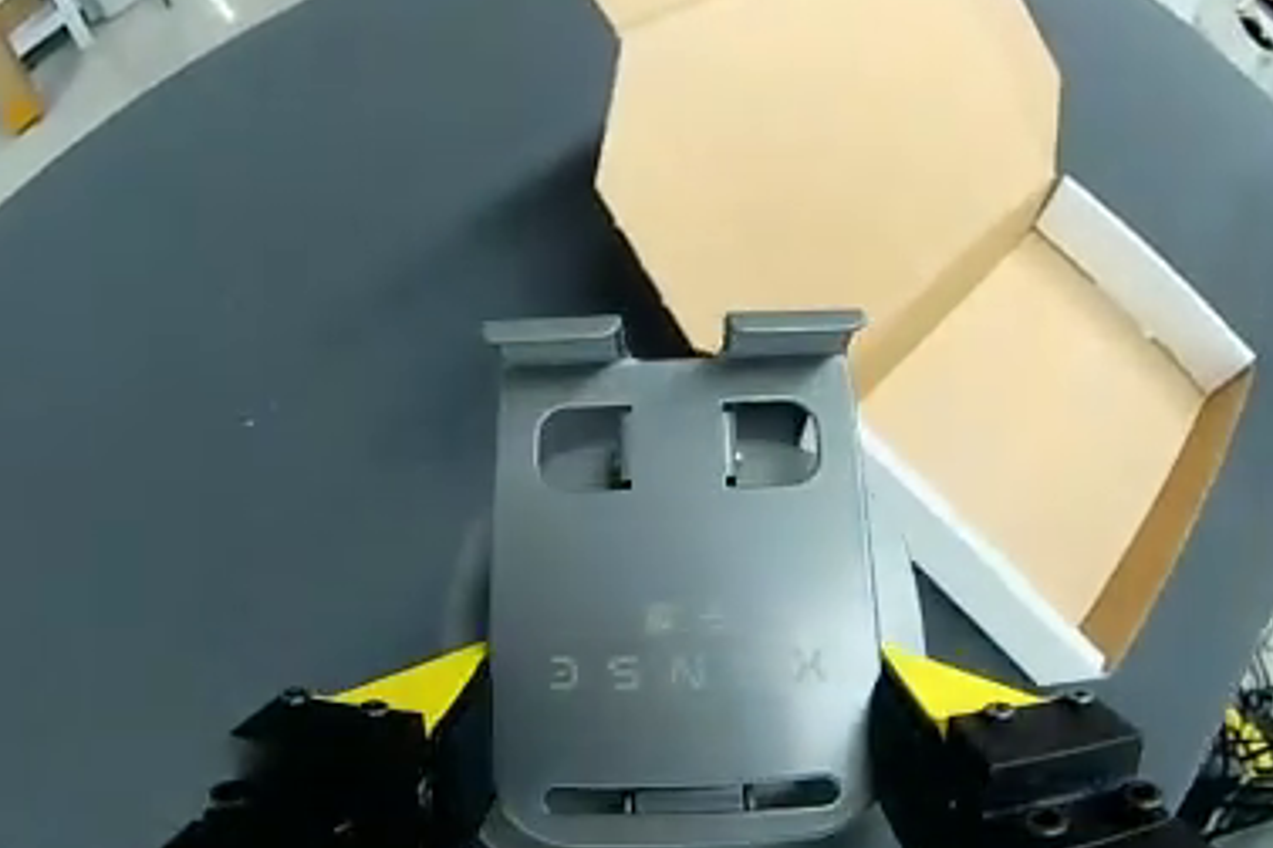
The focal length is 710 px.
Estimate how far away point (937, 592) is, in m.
0.254
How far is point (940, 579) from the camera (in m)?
0.247
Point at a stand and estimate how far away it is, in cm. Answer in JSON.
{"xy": [680, 596], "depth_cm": 9.4}
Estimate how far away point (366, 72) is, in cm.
35.0
